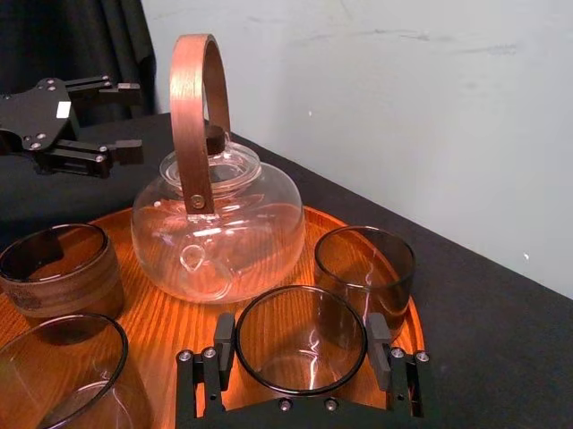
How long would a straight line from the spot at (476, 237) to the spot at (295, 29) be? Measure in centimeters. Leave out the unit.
32.3
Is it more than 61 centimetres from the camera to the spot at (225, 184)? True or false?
false
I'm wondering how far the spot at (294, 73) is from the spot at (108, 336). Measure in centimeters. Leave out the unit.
38.9
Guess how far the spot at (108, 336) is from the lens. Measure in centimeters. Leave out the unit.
19.0
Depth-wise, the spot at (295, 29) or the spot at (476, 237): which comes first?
spot at (476, 237)
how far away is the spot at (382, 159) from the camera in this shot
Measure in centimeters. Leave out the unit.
39.1
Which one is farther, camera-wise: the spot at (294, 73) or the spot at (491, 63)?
spot at (294, 73)
